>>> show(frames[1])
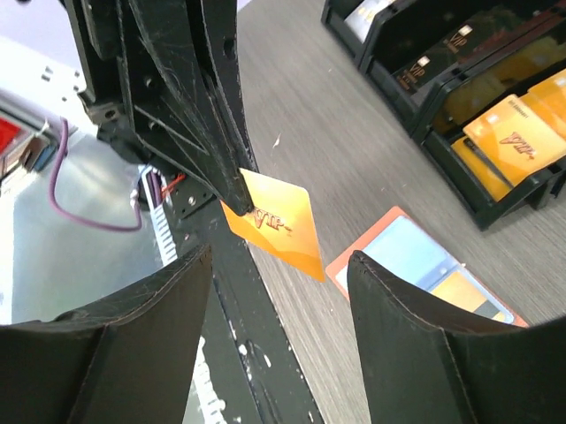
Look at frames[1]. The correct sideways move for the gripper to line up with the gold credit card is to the right.
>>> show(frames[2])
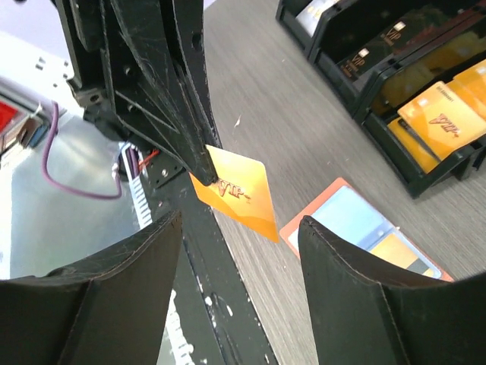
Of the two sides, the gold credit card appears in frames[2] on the right.
